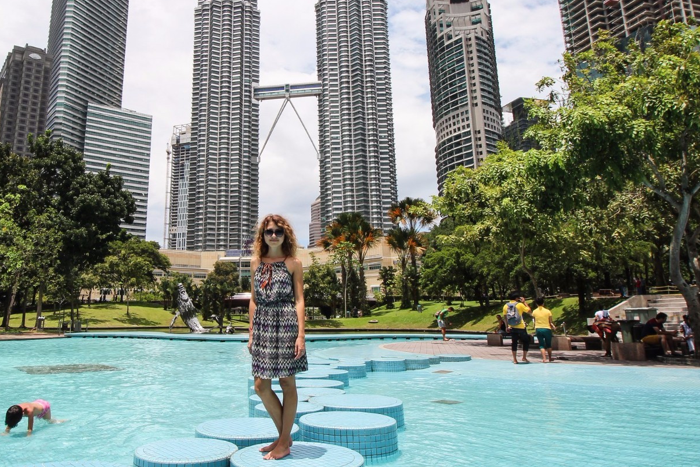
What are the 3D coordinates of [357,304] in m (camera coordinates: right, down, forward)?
(0.36, 6.83, 52.70)

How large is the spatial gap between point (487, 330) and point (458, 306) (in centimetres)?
1141

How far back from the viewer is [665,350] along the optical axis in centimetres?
1639

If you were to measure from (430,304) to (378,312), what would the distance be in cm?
509

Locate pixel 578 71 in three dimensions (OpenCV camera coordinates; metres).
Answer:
(7.00, -5.15, 16.90)

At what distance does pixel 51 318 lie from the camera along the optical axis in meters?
39.1

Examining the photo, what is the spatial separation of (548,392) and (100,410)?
8129mm

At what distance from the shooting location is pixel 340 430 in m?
5.50

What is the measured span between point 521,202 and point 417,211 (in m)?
33.9

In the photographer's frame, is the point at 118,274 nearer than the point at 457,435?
No

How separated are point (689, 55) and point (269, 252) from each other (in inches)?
547

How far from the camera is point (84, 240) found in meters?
35.6

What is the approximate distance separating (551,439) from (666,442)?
1.17 m

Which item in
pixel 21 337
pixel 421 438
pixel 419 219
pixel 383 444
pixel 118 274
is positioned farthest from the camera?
pixel 419 219

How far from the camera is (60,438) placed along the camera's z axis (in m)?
6.27

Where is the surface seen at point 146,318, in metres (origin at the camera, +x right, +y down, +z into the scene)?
(-17.75, 7.33, 43.07)

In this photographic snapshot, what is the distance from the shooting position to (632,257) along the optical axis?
1325 inches

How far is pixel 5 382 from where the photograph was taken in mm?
10790

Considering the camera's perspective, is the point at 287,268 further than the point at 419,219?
No

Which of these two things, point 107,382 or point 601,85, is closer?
point 107,382

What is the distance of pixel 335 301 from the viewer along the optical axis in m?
53.8

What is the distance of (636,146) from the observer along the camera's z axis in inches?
535

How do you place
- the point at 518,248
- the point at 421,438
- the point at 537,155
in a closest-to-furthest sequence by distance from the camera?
the point at 421,438
the point at 537,155
the point at 518,248
